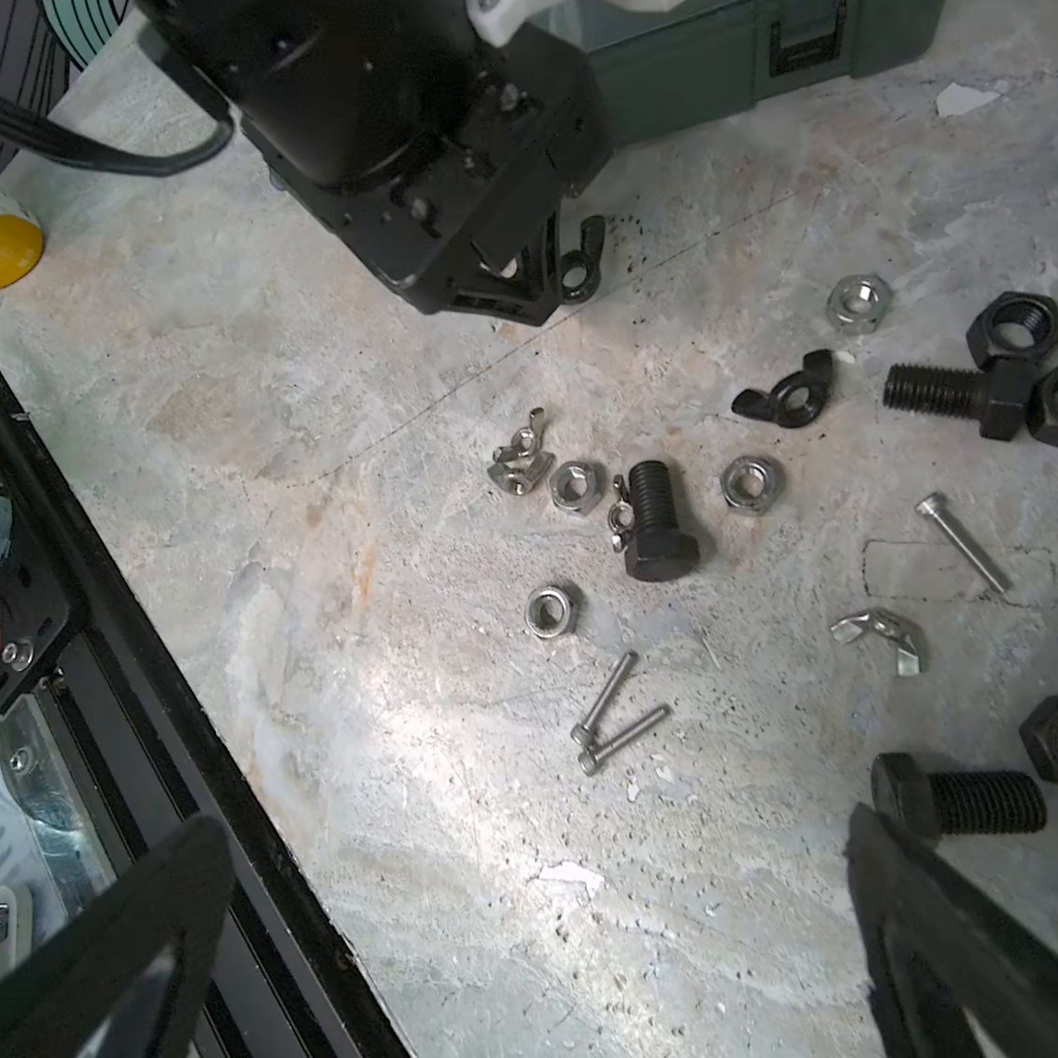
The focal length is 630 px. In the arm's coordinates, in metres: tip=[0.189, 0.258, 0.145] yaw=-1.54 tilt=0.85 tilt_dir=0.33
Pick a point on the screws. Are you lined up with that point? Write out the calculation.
Screws: pixel (630, 732)
Going straight down, the gripper lands at: (646, 784)
Gap right in the image ≈ -0.005 m
Gap up in the image ≈ 0.016 m
Image right, in the arm's axes = (cos(yaw), sin(yaw)) = (cos(-1.54), sin(-1.54)) = (0.031, -1.000)
Image up, in the arm's axes = (-sin(yaw), cos(yaw)) = (1.000, 0.031)
Move = gap right × image right + gap up × image up = -0.005 × (0.031, -1.000) + 0.016 × (1.000, 0.031) = (0.016, 0.005) m
Target = tip + move = (0.189, 0.258) + (0.016, 0.005) = (0.205, 0.263) m
Distance to move = √(0.016² + 0.005²) = 0.017 m
Lined up (within 0.02 m)? 0.017 < 0.02, so yes
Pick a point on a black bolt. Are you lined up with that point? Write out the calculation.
Black bolt: pixel (967, 805)
Going straight down, the gripper lands at: (646, 784)
Gap right in the image ≈ 0.094 m
Gap up in the image ≈ -0.002 m
Image right, in the arm's axes = (cos(yaw), sin(yaw)) = (cos(-1.54), sin(-1.54)) = (0.031, -1.000)
Image up, in the arm's axes = (-sin(yaw), cos(yaw)) = (1.000, 0.031)
Move = gap right × image right + gap up × image up = 0.094 × (0.031, -1.000) + (-0.002) × (1.000, 0.031) = (0.001, -0.094) m
Target = tip + move = (0.189, 0.258) + (0.001, -0.094) = (0.190, 0.164) m
Distance to move = √(0.001² + (-0.094)²) = 0.094 m
Lined up (within 0.02 m)? 0.094 ≥ 0.02, so no
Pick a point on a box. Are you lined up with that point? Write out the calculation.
Box: pixel (772, 31)
Going straight down, the gripper lands at: (646, 784)
Gap right in the image ≈ 0.069 m
Gap up in the image ≈ 0.258 m
Image right, in the arm's axes = (cos(yaw), sin(yaw)) = (cos(-1.54), sin(-1.54)) = (0.031, -1.000)
Image up, in the arm's axes = (-sin(yaw), cos(yaw)) = (1.000, 0.031)
Move = gap right × image right + gap up × image up = 0.069 × (0.031, -1.000) + 0.258 × (1.000, 0.031) = (0.260, -0.061) m
Target = tip + move = (0.189, 0.258) + (0.260, -0.061) = (0.449, 0.197) m
Distance to move = √(0.260² + (-0.061)²) = 0.267 m
Lined up (within 0.02 m)? 0.267 ≥ 0.02, so no
